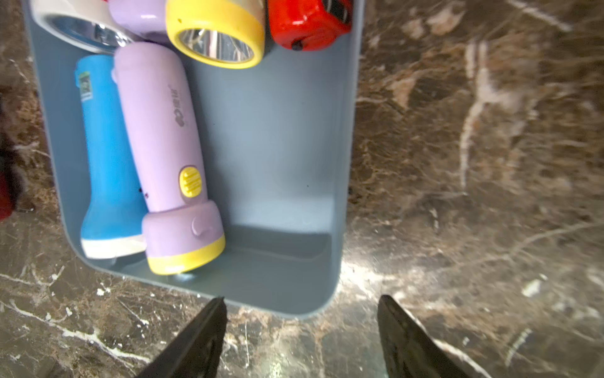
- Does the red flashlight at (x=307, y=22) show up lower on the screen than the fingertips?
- Nope.
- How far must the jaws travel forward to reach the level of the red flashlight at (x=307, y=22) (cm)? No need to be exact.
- Estimated 5 centimeters.
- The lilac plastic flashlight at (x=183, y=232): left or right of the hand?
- Hmm, left.
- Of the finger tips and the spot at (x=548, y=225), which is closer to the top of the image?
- The spot at (x=548, y=225) is nearer the top of the image than the finger tips.
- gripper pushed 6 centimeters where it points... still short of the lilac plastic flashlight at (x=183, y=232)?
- Nope.
